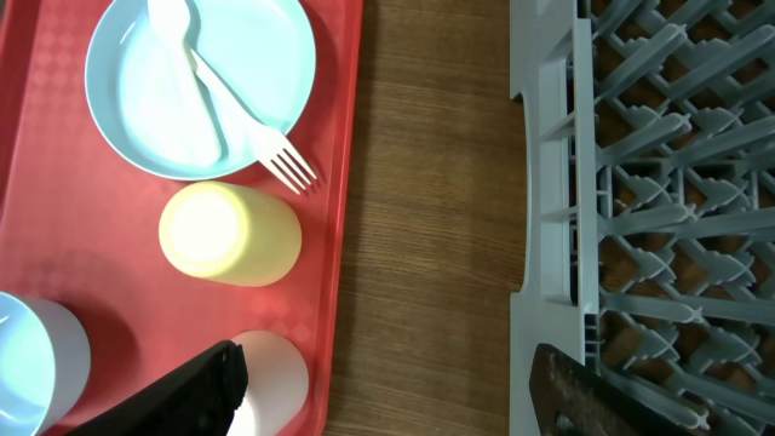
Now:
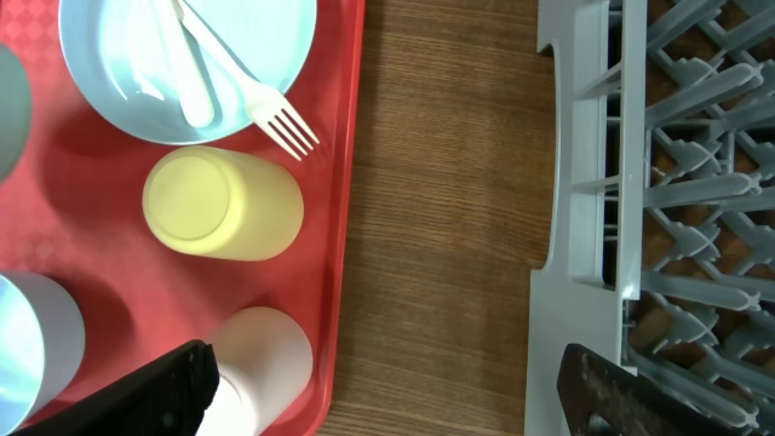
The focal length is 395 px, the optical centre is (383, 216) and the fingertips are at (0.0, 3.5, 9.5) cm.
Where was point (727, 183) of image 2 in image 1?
[670, 212]
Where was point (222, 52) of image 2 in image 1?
[230, 99]
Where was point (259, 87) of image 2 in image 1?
[263, 129]
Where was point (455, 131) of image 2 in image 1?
[439, 168]
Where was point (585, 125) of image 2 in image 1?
[551, 163]
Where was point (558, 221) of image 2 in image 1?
[531, 247]
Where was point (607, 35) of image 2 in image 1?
[565, 86]
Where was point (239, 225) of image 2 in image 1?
[243, 252]
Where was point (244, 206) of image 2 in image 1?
[248, 234]
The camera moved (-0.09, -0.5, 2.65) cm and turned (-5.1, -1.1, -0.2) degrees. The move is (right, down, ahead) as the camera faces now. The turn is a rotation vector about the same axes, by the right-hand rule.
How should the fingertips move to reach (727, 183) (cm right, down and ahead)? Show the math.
In image 1: (670, 212)
Lens distortion: small
With the camera's turn undone = (670, 212) rotated by (5.1, 1.1, 0.2) degrees = (683, 177)
Parallax in x = 683 - 727 = -44 px
Pixels from centre = 683 - 383 = 300 px
Depth = (focal length * move right - pixels from centre * move ahead) / parallax = (395 * (-0.09) - 300 * 2.65) / (-44) = (-35.55 - 795) / (-44) = -830.55 / (-44) = 18.9 cm
Right of the camera ≈ 16.7 cm
Down from the camera ≈ -1.6 cm
Offset = (right, down, depth) - fingertips = (16.7, -1.6, 18.9) - (0.0, 3.5, 9.5) = (16.7, -5.1, 9.4) cm
Between the fingers? no
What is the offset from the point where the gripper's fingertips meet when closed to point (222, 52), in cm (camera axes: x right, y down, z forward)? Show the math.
In image 1: (230, 99)
Lens distortion: small
With the camera's turn undone = (230, 99) rotated by (5.1, 1.1, 0.2) degrees = (235, 60)
Parallax in x = 235 - 222 = 13 px
Pixels from centre = 235 - 383 = -148 px
Depth = (focal length * move right - pixels from centre * move ahead) / parallax = (395 * (-0.09) - (-148) * 2.65) / 13 = (-35.55 - (-392.2)) / 13 = 356.65 / 13 = 27.4 cm
Right of the camera ≈ -11.3 cm
Down from the camera ≈ -11.5 cm
Offset = (right, down, depth) - fingertips = (-11.3, -11.5, 27.4) - (0.0, 3.5, 9.5) = (-11.3, -15.0, 17.9) cm
Between the fingers? no
